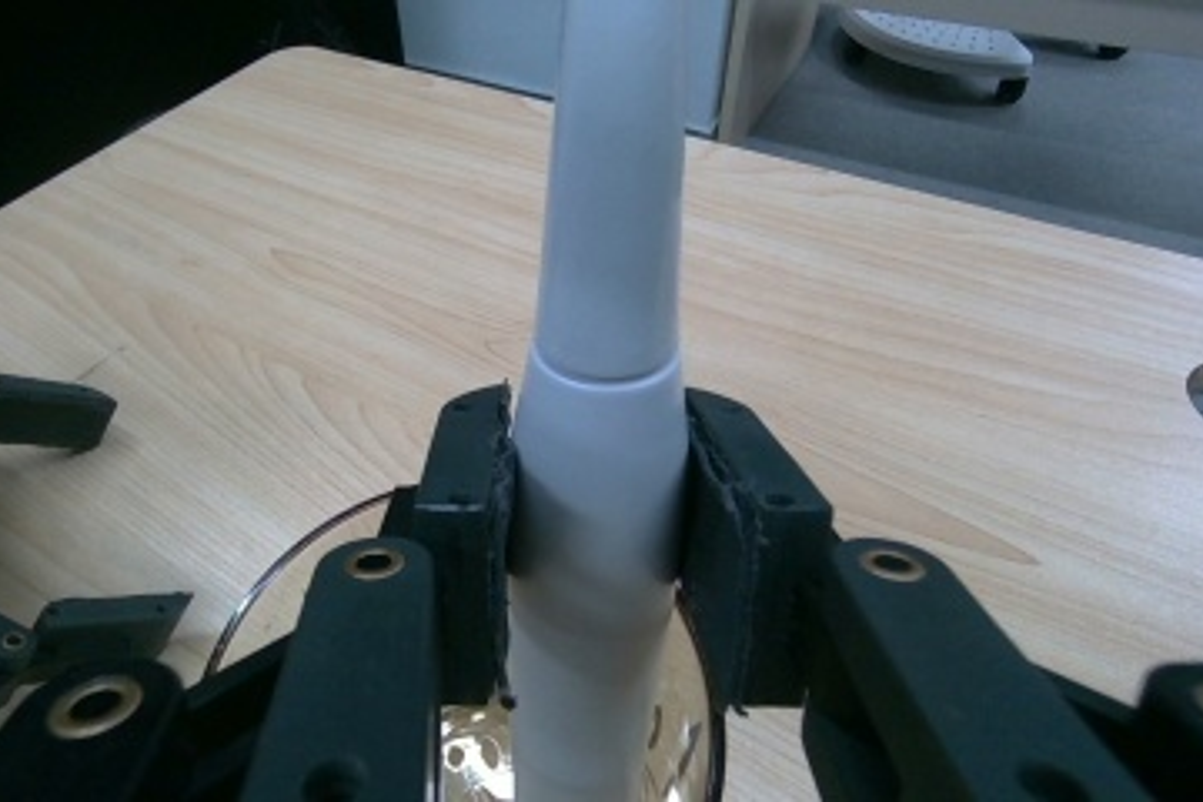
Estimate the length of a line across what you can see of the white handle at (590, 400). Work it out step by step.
Real size ~ 2.0 cm
Edge pixels: (520, 399), (683, 402)
Size in the image = sqrt((683 - 520)**2 + (402 - 399)**2) = 163 px
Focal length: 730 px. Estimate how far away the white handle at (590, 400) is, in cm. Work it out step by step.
Distance from the camera = focal length * real size / size in the image = 730 * 2.0 / 163 = 9.0 cm
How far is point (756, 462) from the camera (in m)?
0.08
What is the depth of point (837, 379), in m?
0.27
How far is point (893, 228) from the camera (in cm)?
32.9
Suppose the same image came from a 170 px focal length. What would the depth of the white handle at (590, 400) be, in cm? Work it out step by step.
Distance from the camera = focal length * real size / size in the image = 170 * 2.0 / 163 = 2.1 cm
